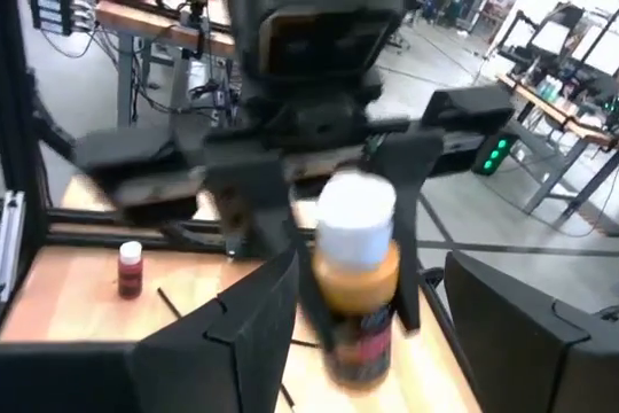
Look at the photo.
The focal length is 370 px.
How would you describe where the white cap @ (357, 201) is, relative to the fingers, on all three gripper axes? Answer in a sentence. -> Travel 0.5 cm to the left, 1.2 cm up and 2.3 cm forward.
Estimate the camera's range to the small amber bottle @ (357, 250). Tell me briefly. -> Its depth is about 12.1 cm.
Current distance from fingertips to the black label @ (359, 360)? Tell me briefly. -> About 5.1 cm.
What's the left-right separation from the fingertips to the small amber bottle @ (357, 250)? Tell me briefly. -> Something like 0.5 cm to the left.
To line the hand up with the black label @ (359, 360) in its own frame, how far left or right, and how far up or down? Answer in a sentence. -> The gripper should go 0.4 cm to the left and 4.9 cm down.
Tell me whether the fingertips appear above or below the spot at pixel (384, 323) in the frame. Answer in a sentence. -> In the frame, the fingertips are above the spot at pixel (384, 323).
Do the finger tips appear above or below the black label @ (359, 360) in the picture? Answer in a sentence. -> The finger tips appear above the black label @ (359, 360) in the picture.
